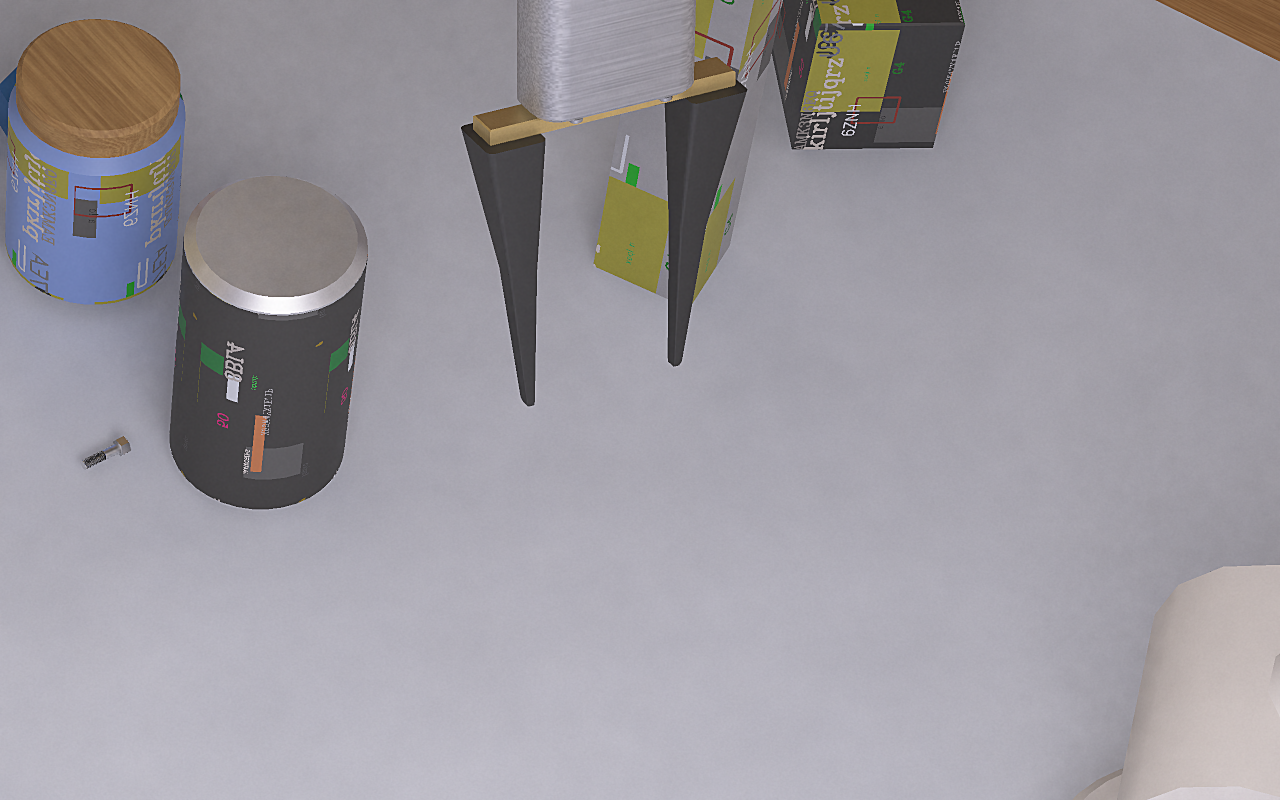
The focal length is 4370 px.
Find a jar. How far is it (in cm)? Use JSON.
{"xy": [94, 162], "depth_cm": 162.5}
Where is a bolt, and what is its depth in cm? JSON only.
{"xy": [107, 453], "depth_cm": 163.9}
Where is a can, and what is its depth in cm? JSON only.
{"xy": [266, 341], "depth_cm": 155.6}
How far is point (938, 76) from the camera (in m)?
1.766
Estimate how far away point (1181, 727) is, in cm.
144.2
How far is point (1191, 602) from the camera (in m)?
1.483
